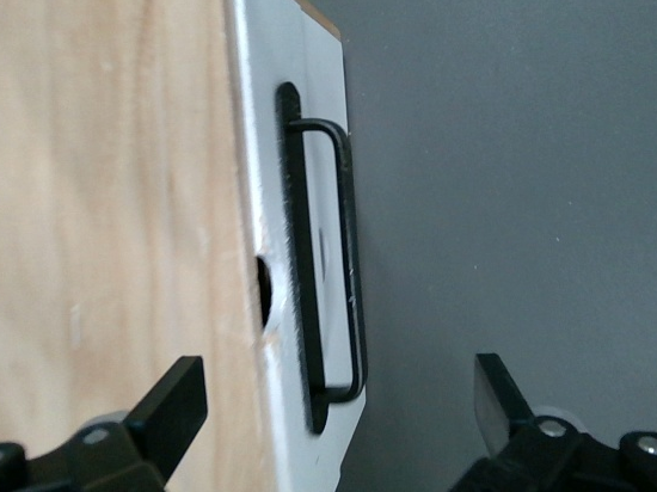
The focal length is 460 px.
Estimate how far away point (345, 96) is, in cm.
40.7
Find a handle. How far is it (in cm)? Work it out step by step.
Location: (323, 395)
Opposite edges: (313, 118), (340, 402)
Span in pixels = sqrt((340 - 313)^2 + (402 - 118)^2) = 285 px
Actual span ≈ 16.8 cm
Depth = focal length * actual span / span in pixels = 460 * 16.8 / 285 = 27.1 cm
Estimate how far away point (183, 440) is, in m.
0.134
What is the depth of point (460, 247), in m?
0.406
